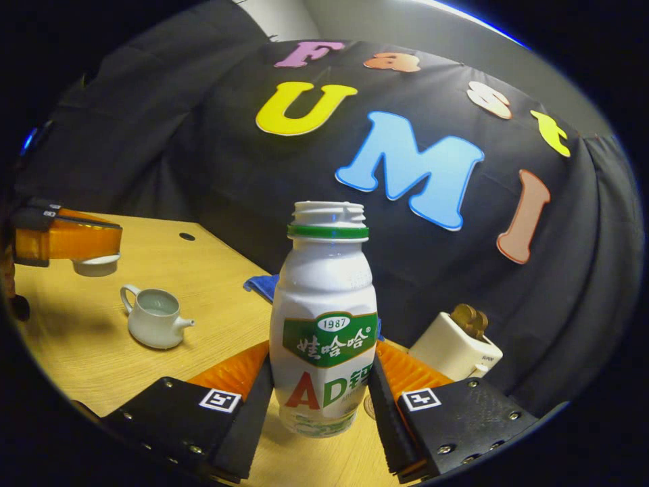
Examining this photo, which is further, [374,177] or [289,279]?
[374,177]

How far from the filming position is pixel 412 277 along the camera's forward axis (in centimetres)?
49.7

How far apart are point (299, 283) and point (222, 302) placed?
339 millimetres

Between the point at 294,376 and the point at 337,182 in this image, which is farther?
the point at 337,182

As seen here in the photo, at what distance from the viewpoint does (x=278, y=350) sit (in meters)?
0.092

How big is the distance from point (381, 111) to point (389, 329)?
68.7 cm

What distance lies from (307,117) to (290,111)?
0.251 ft

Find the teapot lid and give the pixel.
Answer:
(97, 266)

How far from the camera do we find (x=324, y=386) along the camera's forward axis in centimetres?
8.3

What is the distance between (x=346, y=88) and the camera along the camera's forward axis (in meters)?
0.514

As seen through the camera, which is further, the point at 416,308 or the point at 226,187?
the point at 226,187

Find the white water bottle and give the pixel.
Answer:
[325,318]

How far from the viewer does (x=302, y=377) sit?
8.5 cm

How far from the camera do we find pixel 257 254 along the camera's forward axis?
2.071 ft

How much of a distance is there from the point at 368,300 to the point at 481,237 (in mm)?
522

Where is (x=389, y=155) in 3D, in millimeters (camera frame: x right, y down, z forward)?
(166, -253, 490)

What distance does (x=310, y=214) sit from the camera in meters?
0.093

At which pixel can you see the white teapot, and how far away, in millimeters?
[155, 318], 166 millimeters

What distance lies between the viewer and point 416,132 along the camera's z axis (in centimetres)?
47.1

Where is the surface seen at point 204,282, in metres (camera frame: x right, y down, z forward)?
(-0.250, 0.091, 0.393)
